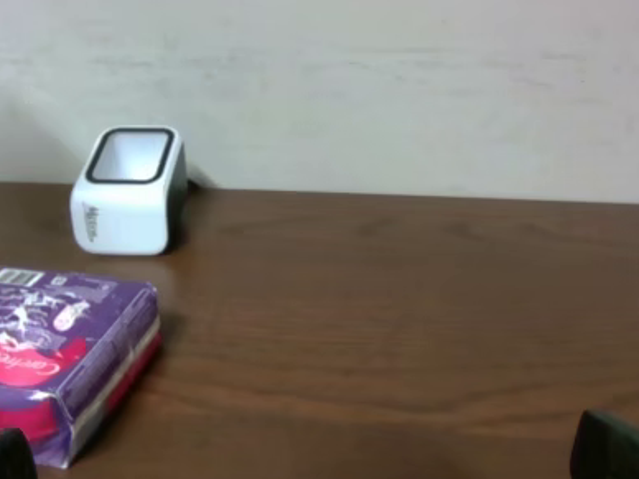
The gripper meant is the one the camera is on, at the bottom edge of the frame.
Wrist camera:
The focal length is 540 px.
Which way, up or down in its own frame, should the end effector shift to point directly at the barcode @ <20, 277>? down
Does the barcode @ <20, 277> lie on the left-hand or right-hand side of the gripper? left
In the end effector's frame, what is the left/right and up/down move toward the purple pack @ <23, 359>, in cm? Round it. 14 cm to the left / 9 cm down
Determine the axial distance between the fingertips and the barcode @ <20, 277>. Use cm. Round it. 24 cm
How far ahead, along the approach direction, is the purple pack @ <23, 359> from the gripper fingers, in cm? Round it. 16 cm
